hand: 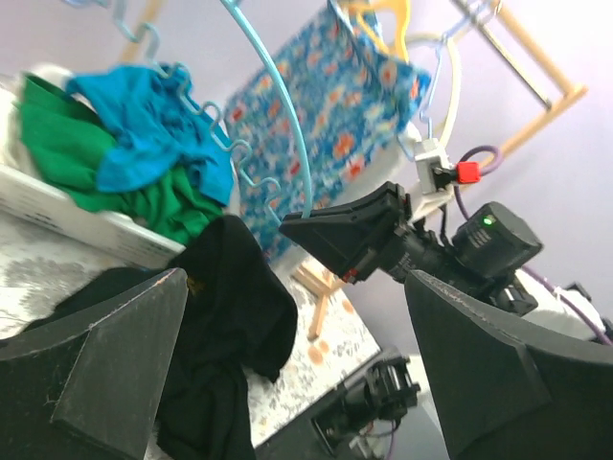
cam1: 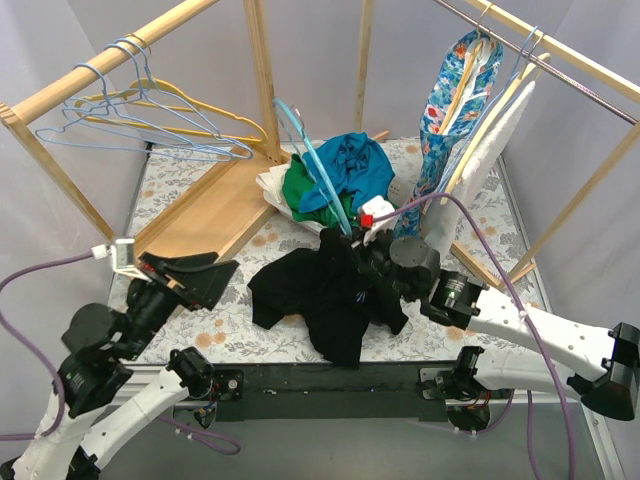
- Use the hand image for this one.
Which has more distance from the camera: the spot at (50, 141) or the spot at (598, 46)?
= spot at (598, 46)
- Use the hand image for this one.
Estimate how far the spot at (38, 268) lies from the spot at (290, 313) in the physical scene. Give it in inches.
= 12.7
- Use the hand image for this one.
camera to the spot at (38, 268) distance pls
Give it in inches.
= 18.3
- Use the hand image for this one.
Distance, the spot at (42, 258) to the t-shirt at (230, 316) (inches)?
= 10.2
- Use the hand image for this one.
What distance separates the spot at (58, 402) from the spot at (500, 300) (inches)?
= 16.5
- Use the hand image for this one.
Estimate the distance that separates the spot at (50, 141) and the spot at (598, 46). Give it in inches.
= 35.0
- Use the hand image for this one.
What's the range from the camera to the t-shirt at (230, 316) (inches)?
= 17.4
